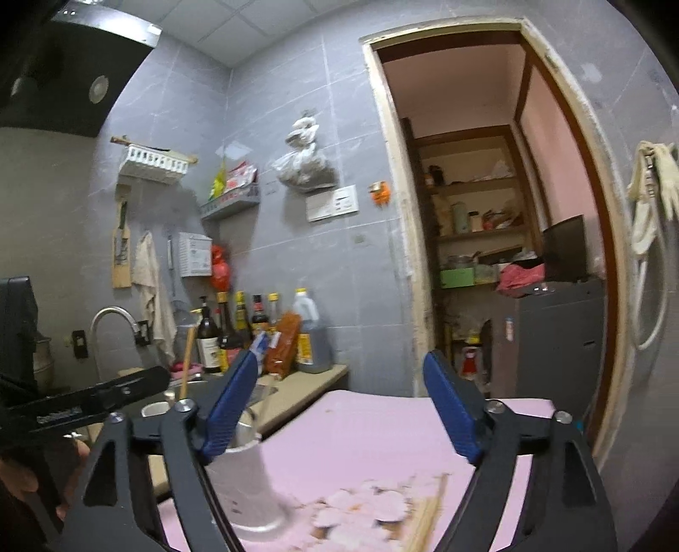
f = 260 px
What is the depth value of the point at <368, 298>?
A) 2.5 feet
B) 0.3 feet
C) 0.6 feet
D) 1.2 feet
A)
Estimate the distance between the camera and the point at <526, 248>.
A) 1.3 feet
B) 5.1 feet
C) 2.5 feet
B)
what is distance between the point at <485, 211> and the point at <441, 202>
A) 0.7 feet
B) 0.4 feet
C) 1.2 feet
C)
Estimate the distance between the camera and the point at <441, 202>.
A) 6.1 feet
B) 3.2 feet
A)
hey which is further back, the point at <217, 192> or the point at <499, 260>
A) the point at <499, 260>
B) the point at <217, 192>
A)
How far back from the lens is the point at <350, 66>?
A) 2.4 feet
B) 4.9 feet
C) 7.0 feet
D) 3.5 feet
A)
